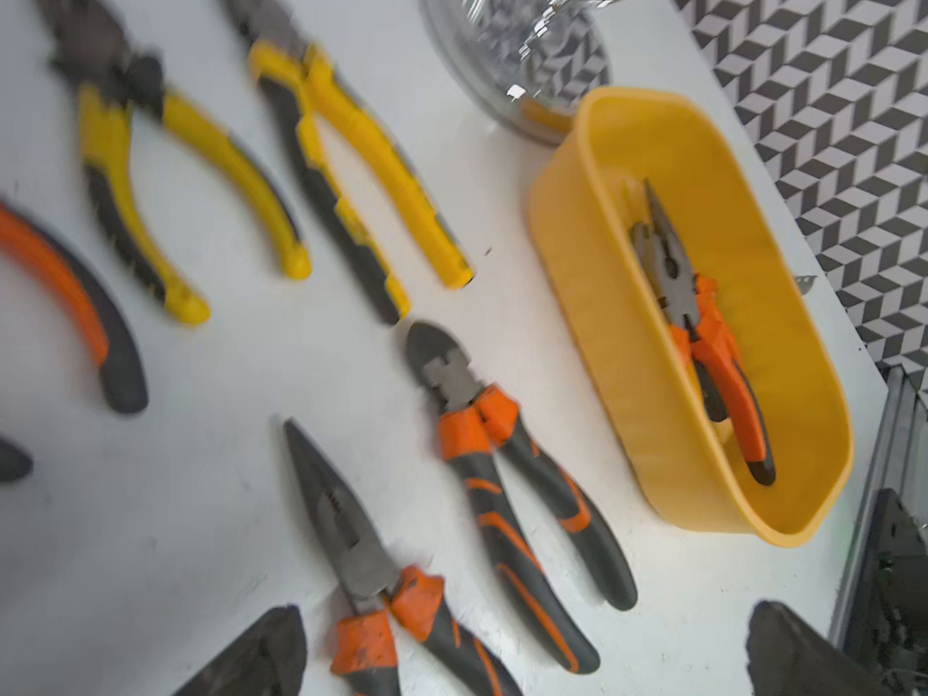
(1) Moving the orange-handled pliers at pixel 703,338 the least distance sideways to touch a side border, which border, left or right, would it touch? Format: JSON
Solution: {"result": "right"}
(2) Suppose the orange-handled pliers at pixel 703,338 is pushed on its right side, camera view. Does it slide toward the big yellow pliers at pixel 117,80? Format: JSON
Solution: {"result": "yes"}
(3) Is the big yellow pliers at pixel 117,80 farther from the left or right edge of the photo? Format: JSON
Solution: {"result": "right"}
